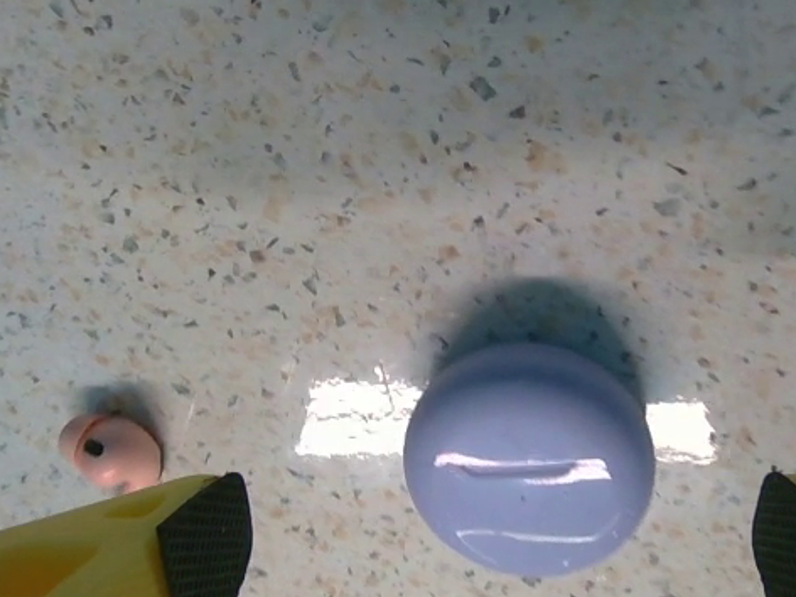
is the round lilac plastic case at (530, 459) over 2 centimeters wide yes
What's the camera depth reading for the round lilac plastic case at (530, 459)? 12.1 centimeters
